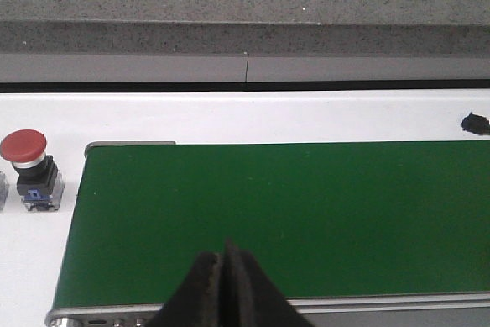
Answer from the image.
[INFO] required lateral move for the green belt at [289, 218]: Right.
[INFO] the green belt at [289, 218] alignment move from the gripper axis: 5.6 centimetres to the right / 6.6 centimetres down.
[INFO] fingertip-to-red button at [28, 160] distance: 28.7 centimetres.
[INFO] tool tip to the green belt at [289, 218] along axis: 19.5 centimetres.
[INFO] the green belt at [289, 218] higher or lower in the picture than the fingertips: Higher.
